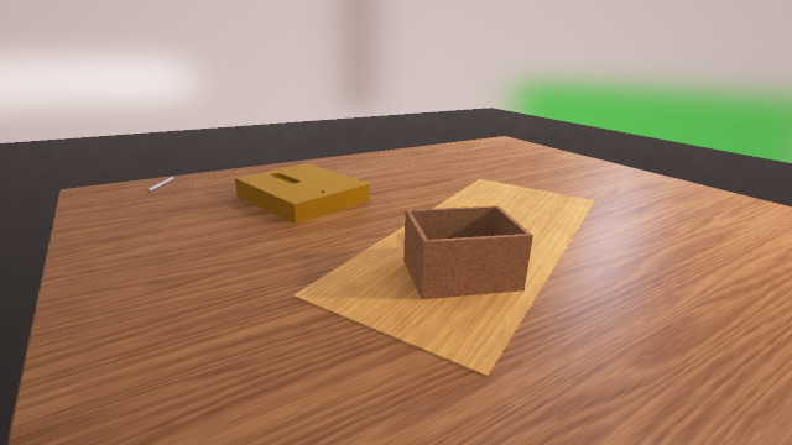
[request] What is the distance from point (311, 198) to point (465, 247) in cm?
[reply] 28
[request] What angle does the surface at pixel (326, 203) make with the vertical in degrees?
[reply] 1
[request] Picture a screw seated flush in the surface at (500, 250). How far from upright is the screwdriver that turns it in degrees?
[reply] 90
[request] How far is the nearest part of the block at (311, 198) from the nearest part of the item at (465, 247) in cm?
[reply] 18
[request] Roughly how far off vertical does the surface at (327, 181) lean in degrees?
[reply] 90
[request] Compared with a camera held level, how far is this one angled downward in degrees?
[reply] 23
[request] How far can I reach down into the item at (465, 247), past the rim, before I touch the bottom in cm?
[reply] 6
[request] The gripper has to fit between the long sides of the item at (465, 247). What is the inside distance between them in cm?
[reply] 8
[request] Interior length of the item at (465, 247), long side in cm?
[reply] 10
